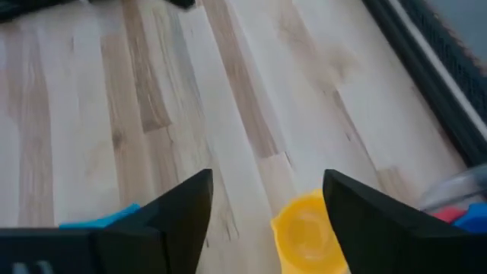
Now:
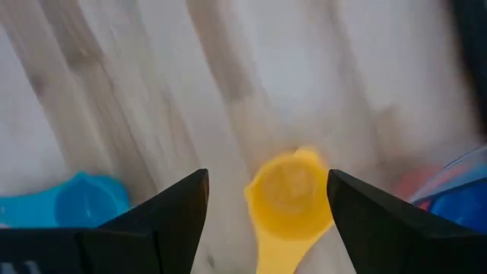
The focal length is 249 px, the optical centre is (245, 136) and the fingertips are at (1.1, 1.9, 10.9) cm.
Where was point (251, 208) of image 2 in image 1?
[274, 235]
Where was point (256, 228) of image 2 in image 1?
[279, 254]
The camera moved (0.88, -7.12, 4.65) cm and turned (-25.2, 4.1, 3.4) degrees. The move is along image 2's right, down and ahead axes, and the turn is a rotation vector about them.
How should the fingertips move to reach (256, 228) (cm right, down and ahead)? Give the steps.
In image 1: (279, 254)
Lens distortion: small
Corrected for the turn = (279, 254) rotated by (25.2, -4.1, -3.4) degrees = (262, 135)
Shift in y = 135 - 228 = -93 px
Pixels from centre = 135 - 136 = -1 px
Depth = (focal length × move down - pixels from centre × move ahead) / shift = (249 × (-7.12) - (-1) × 4.65) / (-93) = (-1772.88 - (-4.65)) / (-93) = -1768.23 / (-93) = 19.0 cm
Right of the camera = (x - centre x) × depth / focal length = (256 - 245) × 19.0 / 249 = 0.8 cm
Down from the camera = (y - centre y) × depth / focal length = (228 - 136) × 19.0 / 249 = 7.0 cm
From the fingertips = (right, down, depth) - fingertips = (0.8, 7.0, 19.0) - (1.1, 1.9, 10.9) = (-0.3, 5.1, 8.1) cm
If I closed now, would that point be between the fingertips? no
